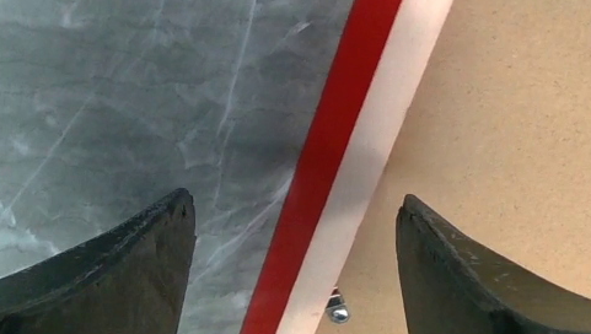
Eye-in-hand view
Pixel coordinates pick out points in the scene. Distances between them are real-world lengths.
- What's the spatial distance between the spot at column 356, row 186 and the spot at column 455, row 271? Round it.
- 7 cm
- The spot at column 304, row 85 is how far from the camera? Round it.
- 15 cm
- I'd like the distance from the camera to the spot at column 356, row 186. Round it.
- 16 cm
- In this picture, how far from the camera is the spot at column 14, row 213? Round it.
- 14 cm
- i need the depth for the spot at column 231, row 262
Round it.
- 18 cm
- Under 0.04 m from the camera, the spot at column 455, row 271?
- no
